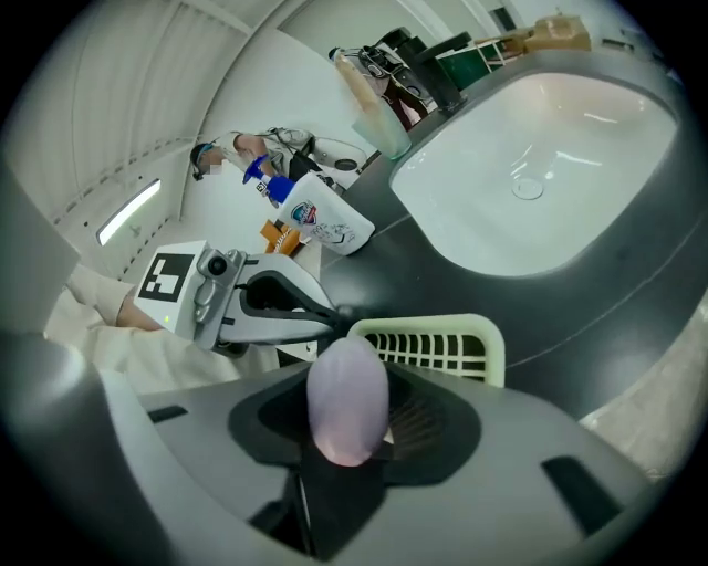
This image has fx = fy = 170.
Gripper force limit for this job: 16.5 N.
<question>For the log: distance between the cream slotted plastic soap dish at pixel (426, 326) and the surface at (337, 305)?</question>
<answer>13.1 centimetres</answer>
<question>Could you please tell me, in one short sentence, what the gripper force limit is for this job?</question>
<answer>The gripper force limit is 16.5 N.</answer>
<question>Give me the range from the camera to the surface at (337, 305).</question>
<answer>21.4 centimetres</answer>
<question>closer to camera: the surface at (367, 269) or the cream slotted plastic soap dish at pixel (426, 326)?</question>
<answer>The cream slotted plastic soap dish at pixel (426, 326)</answer>
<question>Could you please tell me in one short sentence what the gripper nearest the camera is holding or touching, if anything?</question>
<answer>It is holding a pale purple oval object that looks like a bar of soap.</answer>
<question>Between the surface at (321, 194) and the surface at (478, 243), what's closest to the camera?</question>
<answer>The surface at (478, 243)</answer>
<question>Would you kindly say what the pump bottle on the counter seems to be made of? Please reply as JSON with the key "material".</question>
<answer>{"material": "plastic"}</answer>
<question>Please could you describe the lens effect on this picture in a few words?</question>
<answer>Strong fisheye distortion, dark corners</answer>
